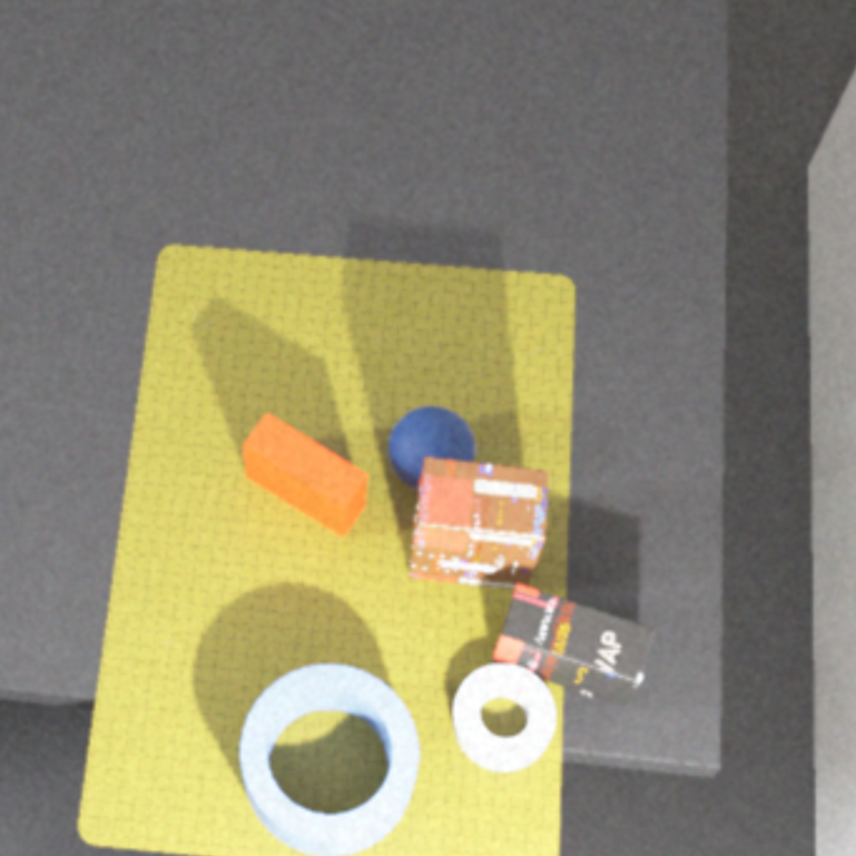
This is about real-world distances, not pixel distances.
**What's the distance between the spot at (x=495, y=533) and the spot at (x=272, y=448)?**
~16.0 cm

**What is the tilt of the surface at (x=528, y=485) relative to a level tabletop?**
~0°

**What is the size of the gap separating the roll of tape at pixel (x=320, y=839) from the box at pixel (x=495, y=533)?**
~8.2 cm

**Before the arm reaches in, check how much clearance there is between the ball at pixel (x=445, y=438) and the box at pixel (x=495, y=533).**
~0.7 cm

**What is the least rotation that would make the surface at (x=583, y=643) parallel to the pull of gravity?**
~90°

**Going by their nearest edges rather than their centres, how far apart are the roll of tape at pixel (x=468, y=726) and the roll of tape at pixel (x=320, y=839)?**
~2.9 cm

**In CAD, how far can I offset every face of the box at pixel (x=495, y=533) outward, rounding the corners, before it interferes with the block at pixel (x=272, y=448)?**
~3.4 cm

